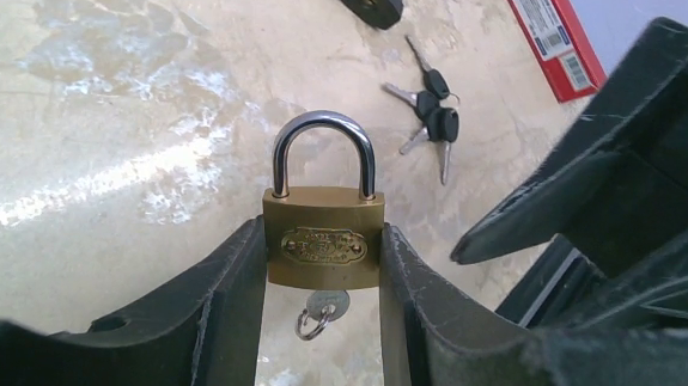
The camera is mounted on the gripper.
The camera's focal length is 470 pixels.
Question: If you extend the line from the padlock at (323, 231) through the key at (434, 84) beyond the key at (434, 84), does it keep heading right or left horizontally?
Answer: right

Question: In pixel coordinates, is x of the key at (434, 84) minus x of the padlock positive or negative?
Answer: positive

Question: Which of the key at (434, 84) or the padlock sits with a smaller gap to the image's lower border?
Answer: the padlock

Question: If the screen darkens row by row starting at the top, which of the key at (434, 84) or the padlock goes dark first?
Answer: the key

Question: Moving at the same steady speed straight from the camera, which could the gripper reach first, the key at (434, 84) or the padlock?
Answer: the padlock

